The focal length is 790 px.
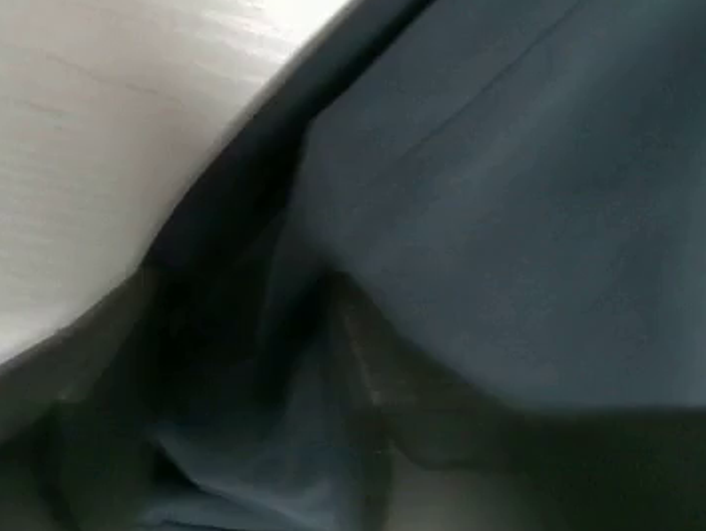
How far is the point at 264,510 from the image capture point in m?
0.178

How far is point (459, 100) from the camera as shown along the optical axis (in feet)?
0.441

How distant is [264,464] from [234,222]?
54 millimetres

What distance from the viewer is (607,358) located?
0.187m

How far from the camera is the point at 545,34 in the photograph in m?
0.131

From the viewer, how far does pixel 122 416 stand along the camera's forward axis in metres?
0.111

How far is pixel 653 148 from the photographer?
0.505 feet

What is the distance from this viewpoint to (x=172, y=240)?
0.459 feet

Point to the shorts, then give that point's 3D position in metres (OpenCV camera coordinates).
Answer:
(605, 152), at (0.047, -0.022, 0.152)

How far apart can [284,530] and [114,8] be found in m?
0.128

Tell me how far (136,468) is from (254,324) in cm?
3.5

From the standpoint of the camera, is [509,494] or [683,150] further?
[683,150]

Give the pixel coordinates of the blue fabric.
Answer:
(246, 452)

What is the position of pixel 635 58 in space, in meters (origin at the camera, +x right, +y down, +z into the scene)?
(0.049, -0.036, 0.140)

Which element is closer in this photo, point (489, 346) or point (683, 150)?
point (683, 150)

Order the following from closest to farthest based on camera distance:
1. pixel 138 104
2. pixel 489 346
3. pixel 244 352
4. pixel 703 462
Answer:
pixel 703 462, pixel 138 104, pixel 244 352, pixel 489 346

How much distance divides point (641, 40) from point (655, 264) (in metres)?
0.053

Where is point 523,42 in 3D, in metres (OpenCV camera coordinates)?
(0.028, -0.037, 0.131)

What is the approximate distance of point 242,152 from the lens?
13.2 centimetres
